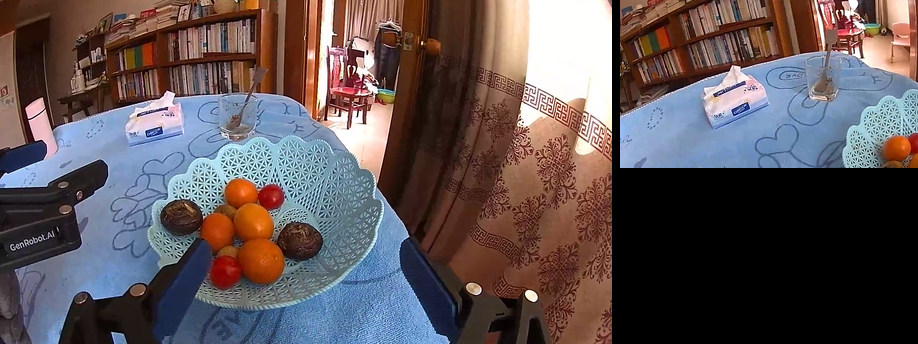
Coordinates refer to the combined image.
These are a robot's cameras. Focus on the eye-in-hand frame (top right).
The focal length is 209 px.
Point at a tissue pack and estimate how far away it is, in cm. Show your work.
Pixel: (735, 103)
Edges: (703, 107), (758, 81)
Size in the image = sqrt((758 - 703)^2 + (107 - 81)^2) = 61 px
Actual size ≈ 12.3 cm
Depth = focal length * actual size / size in the image = 209 * 12.3 / 61 = 42.1 cm
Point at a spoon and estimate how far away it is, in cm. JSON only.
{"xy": [823, 80], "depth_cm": 38.6}
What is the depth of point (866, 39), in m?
3.703
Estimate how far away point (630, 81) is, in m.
1.645
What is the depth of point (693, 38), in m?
1.340
